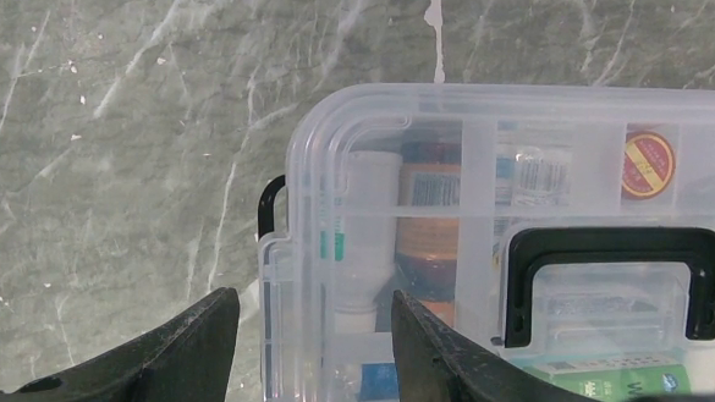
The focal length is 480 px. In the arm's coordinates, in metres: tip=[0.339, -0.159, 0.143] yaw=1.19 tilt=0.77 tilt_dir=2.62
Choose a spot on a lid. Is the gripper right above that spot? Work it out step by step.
Lid: pixel (604, 179)
Where the gripper would land: (335, 301)
Gap right in the image ≈ 0.089 m
Gap up in the image ≈ 0.039 m
Image right, in the arm's axes = (cos(yaw), sin(yaw)) = (cos(1.19), sin(1.19)) = (0.372, 0.928)
Image up, in the arm's axes = (-sin(yaw), cos(yaw)) = (-0.928, 0.372)
Move = gap right * image right + gap up * image up = 0.089 * (0.372, 0.928) + 0.039 * (-0.928, 0.372) = (-0.003, 0.097) m
Goal = tip + move = (0.339, -0.159) + (-0.003, 0.097) = (0.336, -0.062) m
Length of the move = sqrt((-0.003)^2 + 0.097^2) = 0.097 m
Lined up (within 0.02 m)? 0.097 >= 0.02, so no
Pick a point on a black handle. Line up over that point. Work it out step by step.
Black handle: pixel (535, 247)
Where the gripper would land: (335, 301)
Gap right in the image ≈ 0.065 m
Gap up in the image ≈ 0.016 m
Image right, in the arm's axes = (cos(yaw), sin(yaw)) = (cos(1.19), sin(1.19)) = (0.372, 0.928)
Image up, in the arm's axes = (-sin(yaw), cos(yaw)) = (-0.928, 0.372)
Move = gap right * image right + gap up * image up = 0.065 * (0.372, 0.928) + 0.016 * (-0.928, 0.372) = (0.009, 0.066) m
Goal = tip + move = (0.339, -0.159) + (0.009, 0.066) = (0.348, -0.093) m
Length of the move = sqrt(0.009^2 + 0.066^2) = 0.067 m
Lined up before moving (within 0.02 m)? 0.067 >= 0.02, so no
